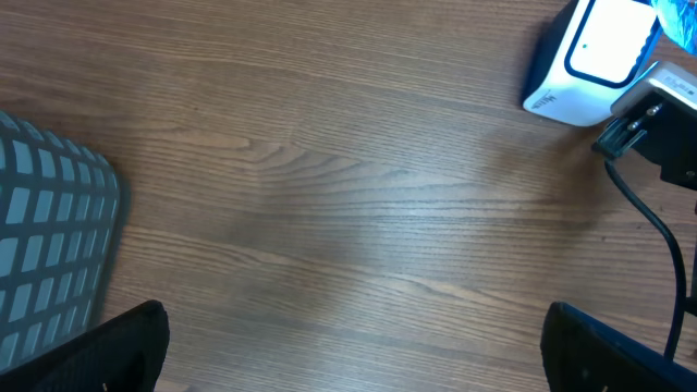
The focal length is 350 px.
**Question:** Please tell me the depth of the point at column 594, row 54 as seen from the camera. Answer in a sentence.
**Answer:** The camera is 35.3 cm from the point at column 594, row 54.

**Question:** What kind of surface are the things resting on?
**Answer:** A brown wood-grain surface

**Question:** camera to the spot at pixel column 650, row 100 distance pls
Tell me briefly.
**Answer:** I'd estimate 24.7 cm.

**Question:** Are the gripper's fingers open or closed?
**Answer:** Open

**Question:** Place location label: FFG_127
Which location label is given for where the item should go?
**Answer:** FFG_127

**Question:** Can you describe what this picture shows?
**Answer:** A wood-grain surface seen from above between two black gripper fingers, with part of a grey-green slotted basket on the left and a white and dark blue device, a black cable and a bit of shiny blue plastic on the right.

